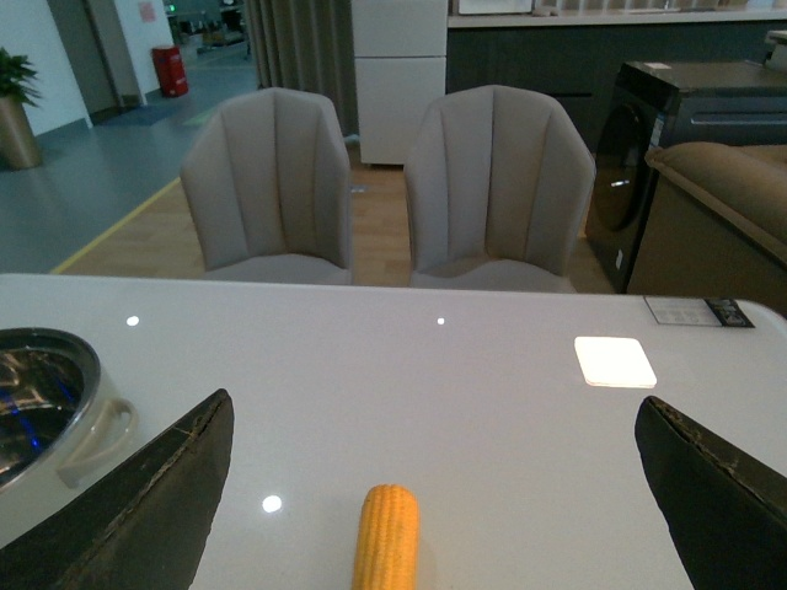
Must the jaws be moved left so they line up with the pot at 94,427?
Yes
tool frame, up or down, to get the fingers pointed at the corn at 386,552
Move down.
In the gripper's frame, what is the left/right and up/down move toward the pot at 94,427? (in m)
It's 0.252 m left and 0.216 m down.
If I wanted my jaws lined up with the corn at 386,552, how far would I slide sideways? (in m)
From here, 0.014 m left.
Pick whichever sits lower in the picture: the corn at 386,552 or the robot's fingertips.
In the picture, the corn at 386,552 appears lower than the robot's fingertips.
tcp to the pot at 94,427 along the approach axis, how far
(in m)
The pot at 94,427: 0.213 m.
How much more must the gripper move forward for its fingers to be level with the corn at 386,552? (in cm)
Roughly 14.7 cm ahead of the tips.
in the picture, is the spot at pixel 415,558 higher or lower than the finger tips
In the picture, the spot at pixel 415,558 appears lower than the finger tips.
